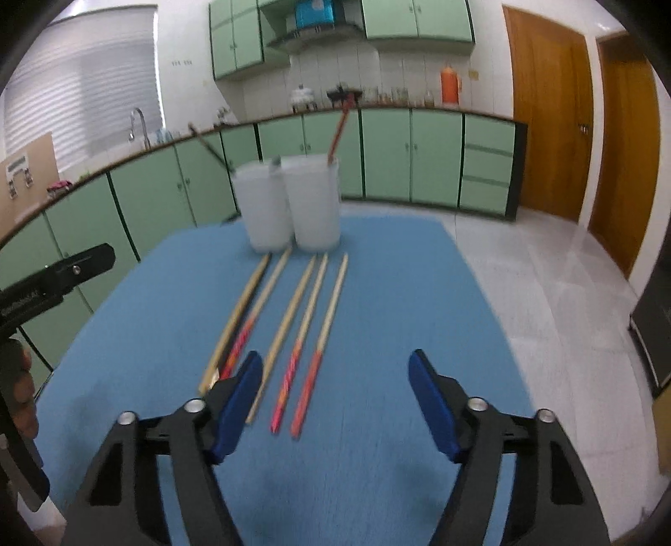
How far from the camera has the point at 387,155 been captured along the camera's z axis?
166.9 centimetres

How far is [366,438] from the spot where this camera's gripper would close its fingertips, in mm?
77

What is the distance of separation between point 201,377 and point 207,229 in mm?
377

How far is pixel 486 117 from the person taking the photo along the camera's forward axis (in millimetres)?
1211

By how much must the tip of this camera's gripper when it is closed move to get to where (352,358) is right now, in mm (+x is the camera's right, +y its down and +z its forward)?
(13, 26, 88)

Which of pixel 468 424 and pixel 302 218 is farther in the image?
pixel 302 218

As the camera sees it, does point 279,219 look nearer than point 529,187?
Yes

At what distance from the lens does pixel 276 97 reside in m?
2.106

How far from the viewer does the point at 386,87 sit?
1.739 m

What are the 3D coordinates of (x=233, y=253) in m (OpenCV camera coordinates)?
(-0.164, -0.052, 0.390)

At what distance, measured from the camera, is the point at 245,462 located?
5.63 inches

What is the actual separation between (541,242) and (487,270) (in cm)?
72.7

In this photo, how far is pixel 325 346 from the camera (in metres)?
0.230

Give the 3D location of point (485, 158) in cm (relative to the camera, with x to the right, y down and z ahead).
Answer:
(102.0, -87.2, 138.7)

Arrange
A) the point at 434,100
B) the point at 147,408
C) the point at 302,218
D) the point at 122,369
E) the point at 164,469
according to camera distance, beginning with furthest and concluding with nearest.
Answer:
the point at 434,100 → the point at 302,218 → the point at 122,369 → the point at 147,408 → the point at 164,469

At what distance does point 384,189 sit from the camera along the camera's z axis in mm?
1844

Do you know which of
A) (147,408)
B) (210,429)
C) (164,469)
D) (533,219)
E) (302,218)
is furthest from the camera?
(533,219)

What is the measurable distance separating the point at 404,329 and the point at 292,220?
0.214 m

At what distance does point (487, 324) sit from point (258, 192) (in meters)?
0.316

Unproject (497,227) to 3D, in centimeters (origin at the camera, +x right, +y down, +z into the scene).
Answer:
(112.8, -40.7, 151.9)

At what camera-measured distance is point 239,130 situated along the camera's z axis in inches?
67.70

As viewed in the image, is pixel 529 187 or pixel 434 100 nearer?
pixel 434 100

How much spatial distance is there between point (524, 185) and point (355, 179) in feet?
5.180

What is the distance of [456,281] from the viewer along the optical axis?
29.2cm

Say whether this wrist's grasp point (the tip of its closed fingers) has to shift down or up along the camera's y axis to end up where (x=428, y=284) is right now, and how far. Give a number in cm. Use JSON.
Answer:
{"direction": "up", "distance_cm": 3.8}

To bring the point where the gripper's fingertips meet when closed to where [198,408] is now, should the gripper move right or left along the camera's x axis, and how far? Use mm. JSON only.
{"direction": "left", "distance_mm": 44}

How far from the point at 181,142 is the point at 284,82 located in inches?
56.32
